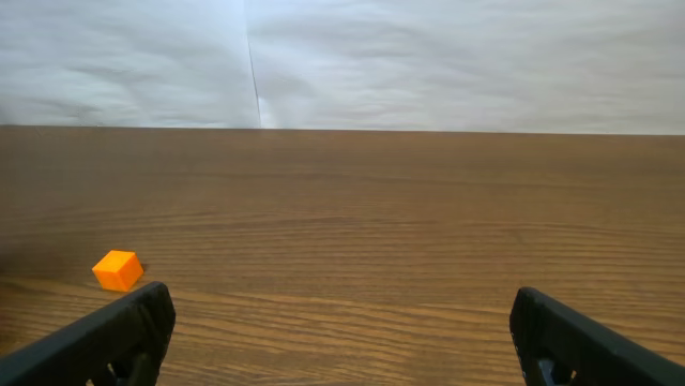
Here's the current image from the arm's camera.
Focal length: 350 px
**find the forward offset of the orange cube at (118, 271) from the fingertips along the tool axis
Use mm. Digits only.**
143

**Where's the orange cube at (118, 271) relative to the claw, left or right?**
left

